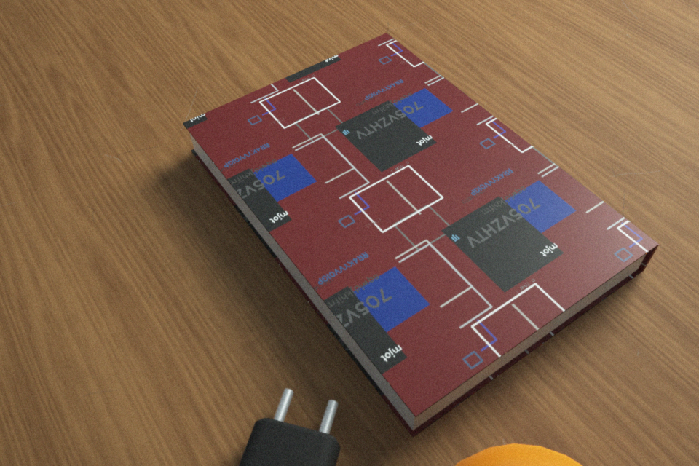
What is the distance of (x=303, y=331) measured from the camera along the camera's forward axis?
0.932ft

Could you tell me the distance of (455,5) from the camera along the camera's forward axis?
0.443m

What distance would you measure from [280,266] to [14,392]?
0.127 m

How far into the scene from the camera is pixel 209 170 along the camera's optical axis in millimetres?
348

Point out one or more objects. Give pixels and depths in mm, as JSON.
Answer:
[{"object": "book", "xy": [415, 222], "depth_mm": 294}]

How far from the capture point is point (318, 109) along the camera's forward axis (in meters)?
0.346

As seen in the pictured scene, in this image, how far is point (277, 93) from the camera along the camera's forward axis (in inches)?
14.00

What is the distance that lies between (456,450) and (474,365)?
0.034 metres

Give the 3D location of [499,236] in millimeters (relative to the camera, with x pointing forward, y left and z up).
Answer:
(287, -69, -1)

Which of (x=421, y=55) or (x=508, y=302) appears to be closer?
(x=508, y=302)

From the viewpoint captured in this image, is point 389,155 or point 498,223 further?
point 389,155

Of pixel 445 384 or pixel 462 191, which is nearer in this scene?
pixel 445 384

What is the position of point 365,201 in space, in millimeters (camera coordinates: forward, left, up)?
(303, -8, 15)

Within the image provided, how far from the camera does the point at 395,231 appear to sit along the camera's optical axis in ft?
0.954

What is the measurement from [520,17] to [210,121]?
22.9 centimetres

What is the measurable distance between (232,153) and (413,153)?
0.094 m

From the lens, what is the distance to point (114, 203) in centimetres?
33.6

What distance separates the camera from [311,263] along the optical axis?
281 millimetres
